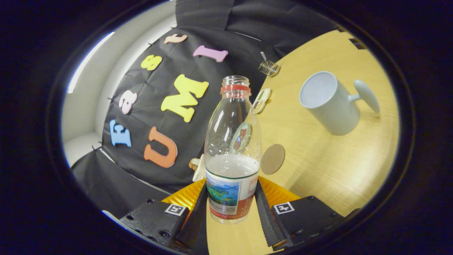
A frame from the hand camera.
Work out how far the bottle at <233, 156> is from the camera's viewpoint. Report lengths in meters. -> Its depth is about 0.099 meters.
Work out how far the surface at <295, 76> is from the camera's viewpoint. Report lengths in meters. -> Its depth is about 0.451 meters.
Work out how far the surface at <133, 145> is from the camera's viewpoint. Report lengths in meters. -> Its depth is about 0.750 meters.
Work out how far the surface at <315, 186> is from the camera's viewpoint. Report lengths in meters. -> Its depth is about 0.173 meters.
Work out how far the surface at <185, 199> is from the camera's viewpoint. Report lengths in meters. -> Its depth is about 0.086 meters.
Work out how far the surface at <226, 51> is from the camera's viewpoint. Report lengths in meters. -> Its depth is about 0.719 meters.
